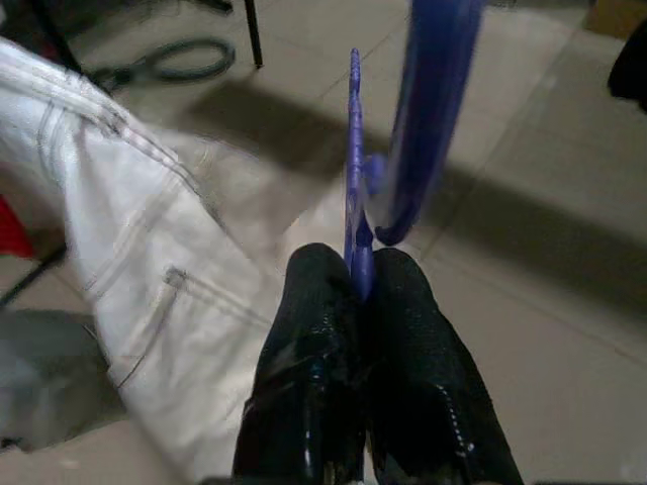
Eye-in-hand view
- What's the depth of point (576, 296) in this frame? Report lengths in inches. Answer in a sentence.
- Point (576, 296) sits about 33.3 inches away.
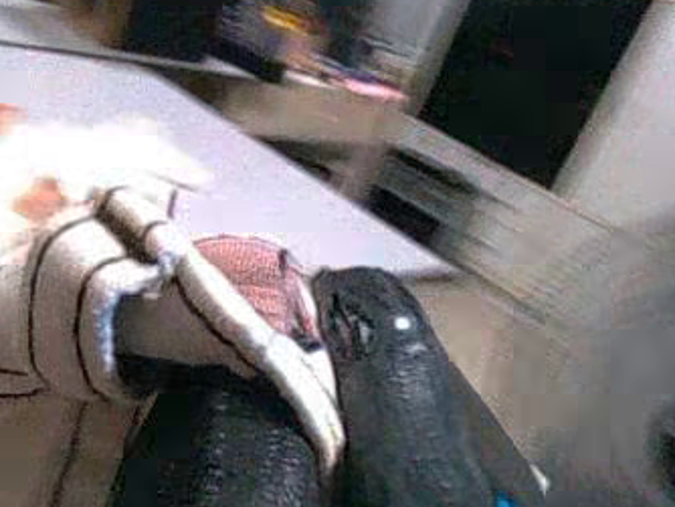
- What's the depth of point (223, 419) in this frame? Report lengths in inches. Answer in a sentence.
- Point (223, 419) sits about 2.6 inches away.
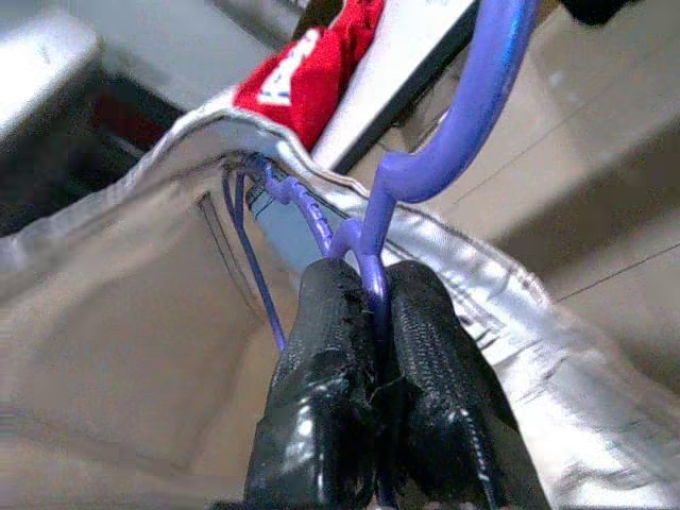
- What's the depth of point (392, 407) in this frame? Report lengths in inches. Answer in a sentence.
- Point (392, 407) sits about 2.5 inches away.
